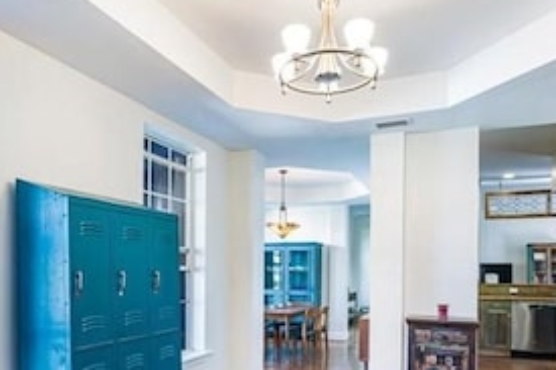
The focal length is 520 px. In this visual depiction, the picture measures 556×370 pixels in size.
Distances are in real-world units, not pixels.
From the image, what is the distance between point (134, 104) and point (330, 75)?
1.95 m

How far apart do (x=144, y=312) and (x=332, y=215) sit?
8.02 m

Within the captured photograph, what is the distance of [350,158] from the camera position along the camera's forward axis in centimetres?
627

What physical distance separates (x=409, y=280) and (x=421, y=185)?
942mm

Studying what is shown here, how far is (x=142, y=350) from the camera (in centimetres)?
314

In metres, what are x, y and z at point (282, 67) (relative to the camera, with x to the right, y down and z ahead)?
(0.01, -0.58, 2.84)

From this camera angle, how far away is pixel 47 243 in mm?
2734

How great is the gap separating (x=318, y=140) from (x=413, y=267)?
1600 millimetres

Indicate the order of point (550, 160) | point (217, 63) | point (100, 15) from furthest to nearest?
point (550, 160) > point (217, 63) > point (100, 15)

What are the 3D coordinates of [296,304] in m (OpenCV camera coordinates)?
(0.33, 2.33, 9.71)

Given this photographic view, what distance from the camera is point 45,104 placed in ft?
10.7

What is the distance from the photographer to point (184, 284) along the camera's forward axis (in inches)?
195

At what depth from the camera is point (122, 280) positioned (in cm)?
302

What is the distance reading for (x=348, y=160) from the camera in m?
6.39

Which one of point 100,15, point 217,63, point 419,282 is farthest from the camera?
point 419,282

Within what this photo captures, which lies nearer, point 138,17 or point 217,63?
point 138,17

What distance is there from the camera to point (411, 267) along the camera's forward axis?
514cm

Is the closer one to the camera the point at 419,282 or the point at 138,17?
the point at 138,17

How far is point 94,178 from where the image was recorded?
3.64 meters

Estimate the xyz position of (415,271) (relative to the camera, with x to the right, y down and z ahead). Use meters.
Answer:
(1.35, 0.89, 5.12)

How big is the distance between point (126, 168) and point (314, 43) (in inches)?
65.7

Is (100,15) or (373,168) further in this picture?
(373,168)

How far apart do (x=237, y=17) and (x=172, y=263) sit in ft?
5.45
